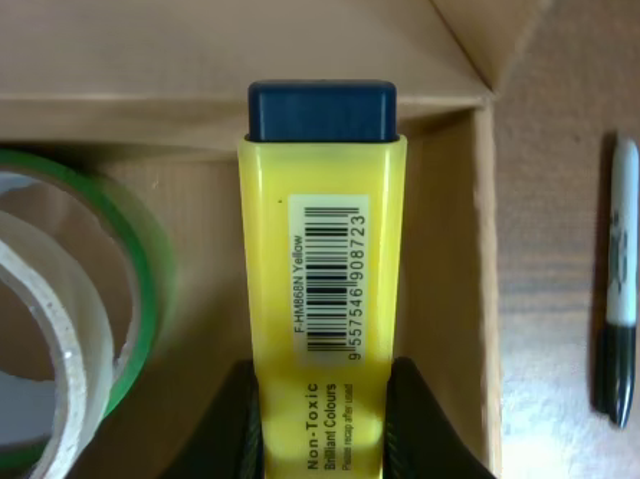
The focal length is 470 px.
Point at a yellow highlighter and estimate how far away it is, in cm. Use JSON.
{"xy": [322, 150], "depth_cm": 6.7}
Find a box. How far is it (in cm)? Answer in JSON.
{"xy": [89, 61], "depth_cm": 10.3}
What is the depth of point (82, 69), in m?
0.101
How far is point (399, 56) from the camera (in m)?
0.114
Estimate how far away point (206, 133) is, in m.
0.134
